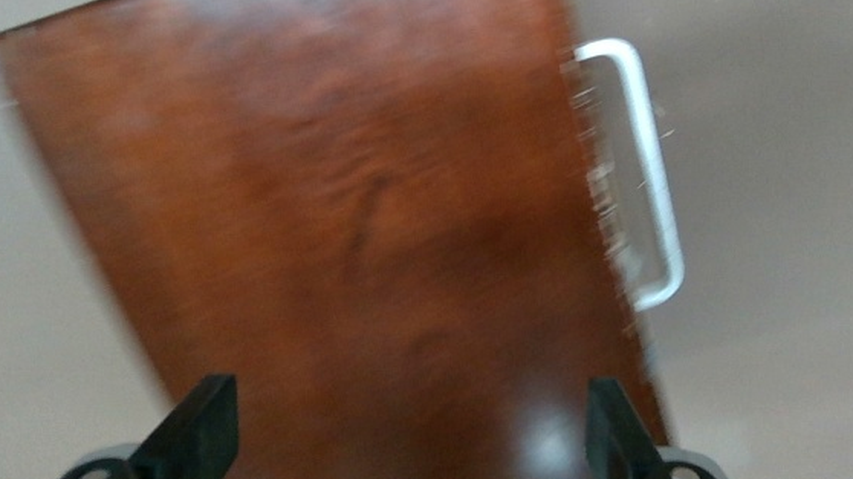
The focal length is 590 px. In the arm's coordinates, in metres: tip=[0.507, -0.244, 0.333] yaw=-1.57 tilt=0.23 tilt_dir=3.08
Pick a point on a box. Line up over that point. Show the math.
Box: at (340, 205)
Spot straight below the gripper: (433, 208)
Offset right in the image ≈ -0.046 m
Offset up in the image ≈ 0.003 m
Image right, in the arm's axes = (cos(yaw), sin(yaw)) = (cos(-1.57), sin(-1.57)) = (0.001, -1.000)
Image up, in the arm's axes = (-sin(yaw), cos(yaw)) = (1.000, 0.001)
Move = offset right × image right + offset up × image up = -0.046 × (0.001, -1.000) + 0.003 × (1.000, 0.001) = (0.003, 0.046) m
Goal = tip + move = (0.507, -0.244) + (0.003, 0.046) = (0.510, -0.198) m
Distance to move = √(0.003² + 0.046²) = 0.046 m
Lined up before moving (within 0.02 m)? 0.046 ≥ 0.02, so no
